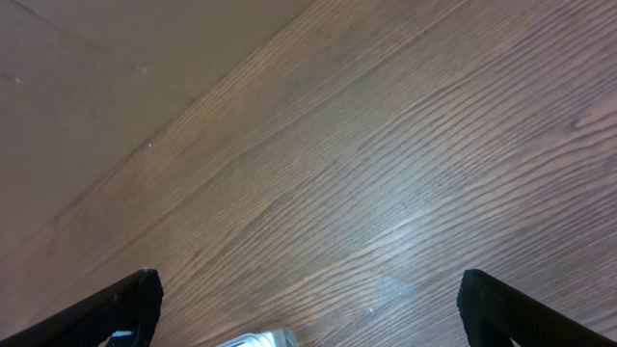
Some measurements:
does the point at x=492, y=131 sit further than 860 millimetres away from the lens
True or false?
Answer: false
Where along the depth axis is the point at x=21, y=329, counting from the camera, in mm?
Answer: 637 millimetres
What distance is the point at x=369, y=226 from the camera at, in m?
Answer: 0.40 metres
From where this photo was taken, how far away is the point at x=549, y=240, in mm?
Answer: 325 millimetres
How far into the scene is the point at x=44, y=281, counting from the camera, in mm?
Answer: 639 millimetres
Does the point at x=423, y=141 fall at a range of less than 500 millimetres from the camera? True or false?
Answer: true
